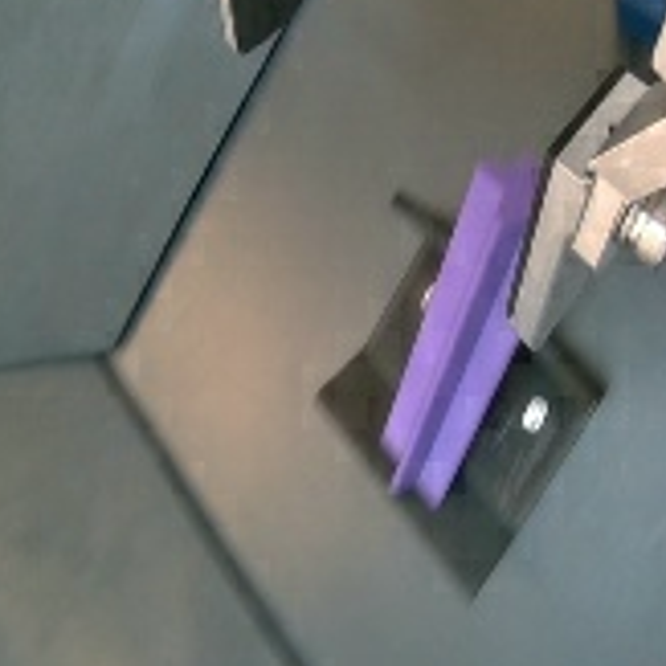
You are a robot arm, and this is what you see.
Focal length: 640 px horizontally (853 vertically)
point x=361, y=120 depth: 16.0 inches
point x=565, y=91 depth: 13.7 inches
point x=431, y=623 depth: 15.1 inches
